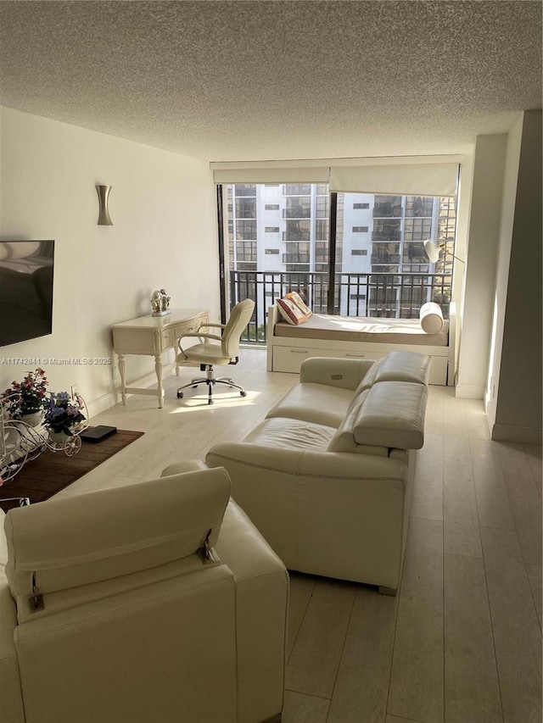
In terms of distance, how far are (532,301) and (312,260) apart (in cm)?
367

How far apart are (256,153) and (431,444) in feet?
11.0

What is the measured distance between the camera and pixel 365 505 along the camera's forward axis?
87.4 inches

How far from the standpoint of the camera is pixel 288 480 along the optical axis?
2283 mm

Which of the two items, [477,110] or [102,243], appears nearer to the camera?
[477,110]

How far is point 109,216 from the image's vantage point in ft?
15.1

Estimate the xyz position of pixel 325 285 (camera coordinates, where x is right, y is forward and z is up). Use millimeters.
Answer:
(692, 7160, 981)

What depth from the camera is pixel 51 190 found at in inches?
153

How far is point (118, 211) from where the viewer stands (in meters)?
4.77

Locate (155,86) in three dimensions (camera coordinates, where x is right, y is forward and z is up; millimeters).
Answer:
(-612, 2945, 1452)

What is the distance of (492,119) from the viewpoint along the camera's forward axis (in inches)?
150

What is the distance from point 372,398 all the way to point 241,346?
4.85m

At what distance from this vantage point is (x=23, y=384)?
3568mm

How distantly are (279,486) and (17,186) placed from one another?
2.65 metres

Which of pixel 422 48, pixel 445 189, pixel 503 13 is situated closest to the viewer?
pixel 503 13

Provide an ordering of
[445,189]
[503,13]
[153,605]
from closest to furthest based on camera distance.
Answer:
[153,605], [503,13], [445,189]

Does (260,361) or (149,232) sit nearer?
(149,232)

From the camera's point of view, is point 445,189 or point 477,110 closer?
point 477,110

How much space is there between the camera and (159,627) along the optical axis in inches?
54.5

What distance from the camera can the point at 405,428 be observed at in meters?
2.23

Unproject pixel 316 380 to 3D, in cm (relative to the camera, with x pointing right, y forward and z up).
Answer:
(31, 389, -13)

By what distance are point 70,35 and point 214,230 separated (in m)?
4.79

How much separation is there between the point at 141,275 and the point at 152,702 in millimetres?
4239
